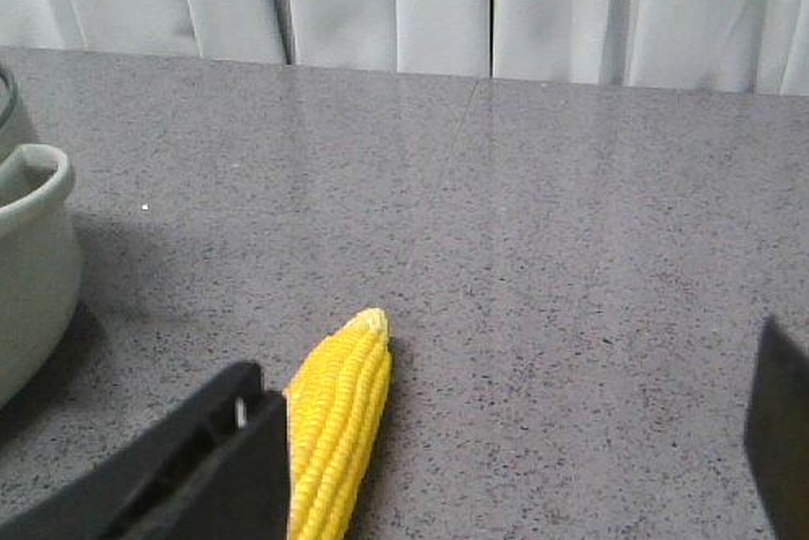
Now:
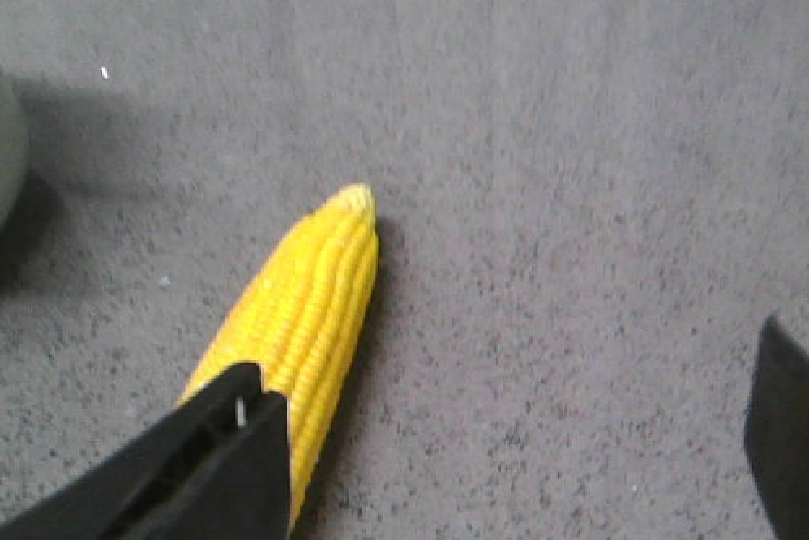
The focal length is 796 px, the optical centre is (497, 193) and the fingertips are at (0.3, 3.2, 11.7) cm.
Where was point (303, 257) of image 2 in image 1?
[327, 370]
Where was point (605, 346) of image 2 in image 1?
[594, 457]
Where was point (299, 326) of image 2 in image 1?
[324, 432]
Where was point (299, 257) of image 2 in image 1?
[323, 370]
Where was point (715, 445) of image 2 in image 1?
out of view
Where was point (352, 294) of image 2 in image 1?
[369, 405]
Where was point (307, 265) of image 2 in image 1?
[330, 377]
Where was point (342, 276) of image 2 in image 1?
[361, 388]
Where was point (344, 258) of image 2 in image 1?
[362, 372]
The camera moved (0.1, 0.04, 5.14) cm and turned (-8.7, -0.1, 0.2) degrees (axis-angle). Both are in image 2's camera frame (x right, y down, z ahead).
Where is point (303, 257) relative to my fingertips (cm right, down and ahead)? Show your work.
Same point in image 1: (327, 370)
Lens distortion: small
Corrected for the turn = (327, 370) rotated by (8.7, 0.1, -0.2) degrees = (333, 247)
Disparity in x = 333 - 303 = 30 px
Pixels from centre = 333 - 497 = -164 px
Depth = (focal length × move right - pixels from centre × move ahead) / disparity = (796 × 0.1 - (-164) × 5.14) / 30 = (79.6 - (-842.96)) / 30 = 922.56 / 30 = 30.8 cm
Right of the camera = (x - centre x) × depth / focal length = (303 - 497) × 30.8 / 796 = -7.5 cm
Down from the camera = (y - centre y) × depth / focal length = (257 - 193) × 30.8 / 796 = 2.5 cm
From the fingertips = (right, down, depth) - fingertips = (-7.5, 2.5, 30.8) - (0.3, 3.2, 11.7) = (-7.8, -0.7, 19.1) cm
Is that point where the fingertips would close? no
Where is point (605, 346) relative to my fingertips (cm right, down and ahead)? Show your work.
Same point in image 1: (594, 457)
Lens distortion: small, but there's too little parallax to triangulate reliably
Depth ≈ 33.3 cm
Right of the camera = (x - centre x) × depth / focal length = (605 - 497) × 33.3 / 796 = 4.5 cm
Down from the camera = (y - centre y) × depth / focal length = (346 - 193) × 33.3 / 796 = 6.4 cm
From the fingertips = (right, down, depth) - fingertips = (4.5, 6.4, 33.3) - (0.3, 3.2, 11.7) = (4.2, 3.2, 21.6) cm
Is that point where the fingertips would close? no
